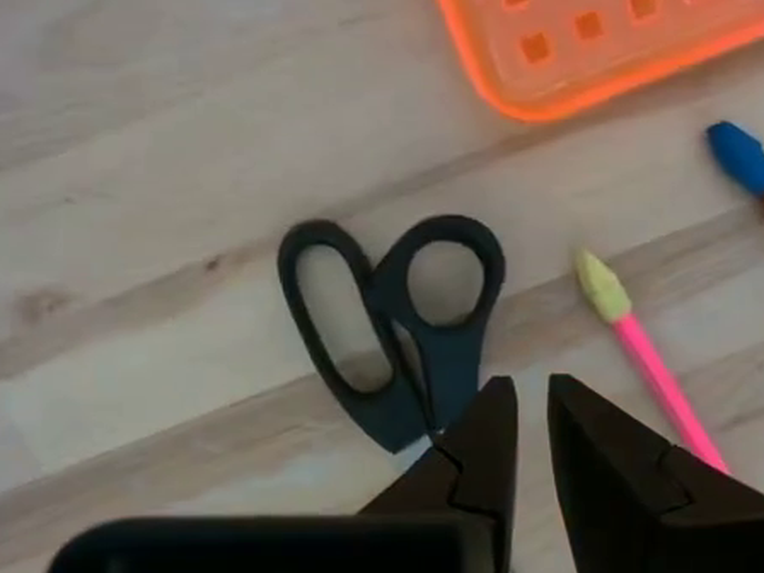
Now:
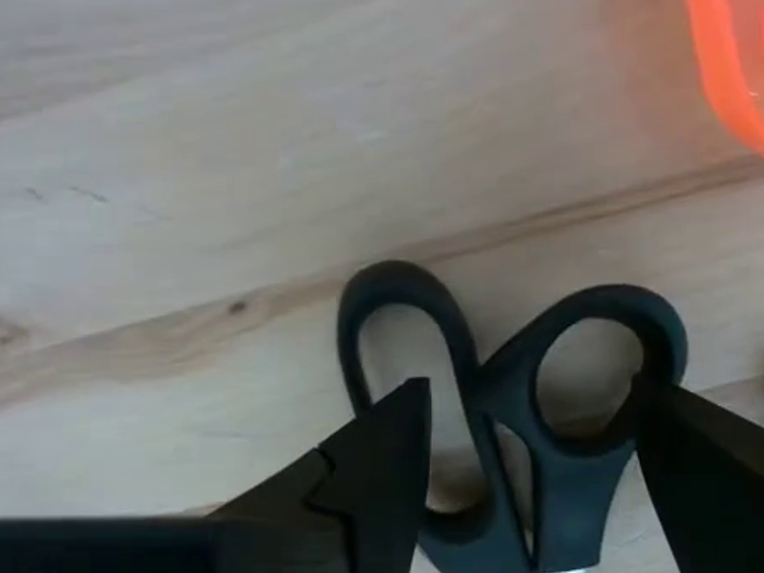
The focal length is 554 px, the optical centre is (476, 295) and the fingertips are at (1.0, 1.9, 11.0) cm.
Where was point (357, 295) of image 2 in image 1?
[288, 244]
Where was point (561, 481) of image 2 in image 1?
[437, 350]
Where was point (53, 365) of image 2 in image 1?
[86, 322]
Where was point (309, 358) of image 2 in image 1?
[266, 294]
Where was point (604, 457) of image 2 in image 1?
[460, 329]
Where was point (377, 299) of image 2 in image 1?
[301, 244]
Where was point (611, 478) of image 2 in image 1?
[476, 348]
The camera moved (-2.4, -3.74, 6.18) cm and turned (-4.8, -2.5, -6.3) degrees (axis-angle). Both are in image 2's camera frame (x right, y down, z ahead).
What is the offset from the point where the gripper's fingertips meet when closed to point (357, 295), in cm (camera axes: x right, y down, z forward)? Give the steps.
Match in image 1: (288, 244)
Lens distortion: small
With the camera's turn undone = (288, 244) rotated by (4.8, 2.5, 6.3) degrees = (322, 179)
Shift in y = 179 - 295 = -116 px
Pixels from centre = 179 - 295 = -116 px
Depth = (focal length · move down - pixels from centre · move ahead) / shift = (554 · (-3.74) - (-116) · 6.18) / (-116) = (-2071.96 - (-716.88)) / (-116) = -1355.08 / (-116) = 11.7 cm
Right of the camera = (x - centre x) · depth / focal length = (357 - 476) · 11.7 / 554 = -2.5 cm
Down from the camera = (y - centre y) · depth / focal length = (295 - 295) · 11.7 / 554 = 0.0 cm
From the fingertips = (right, down, depth) - fingertips = (-2.5, 0.0, 11.7) - (1.0, 1.9, 11.0) = (-3.5, -1.9, 0.7) cm
If I closed now, would that point be between the fingertips? maybe
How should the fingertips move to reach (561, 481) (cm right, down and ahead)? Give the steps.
Match in image 1: (437, 350)
Lens distortion: small
With the camera's turn undone = (437, 350) rotated by (4.8, 2.5, 6.3) degrees = (458, 300)
Shift in y = 300 - 481 = -181 px
Pixels from centre = 300 - 295 = 5 px
Depth = (focal length · move down - pixels from centre · move ahead) / shift = (554 · (-3.74) - 5 · 6.18) / (-181) = (-2071.96 - 30.9) / (-181) = -2102.86 / (-181) = 11.6 cm
Right of the camera = (x - centre x) · depth / focal length = (561 - 476) · 11.6 / 554 = 1.8 cm
Down from the camera = (y - centre y) · depth / focal length = (481 - 295) · 11.6 / 554 = 3.9 cm
From the fingertips = (right, down, depth) - fingertips = (1.8, 3.9, 11.6) - (1.0, 1.9, 11.0) = (0.8, 2.0, 0.6) cm
If I closed now, would that point be between the fingertips? no
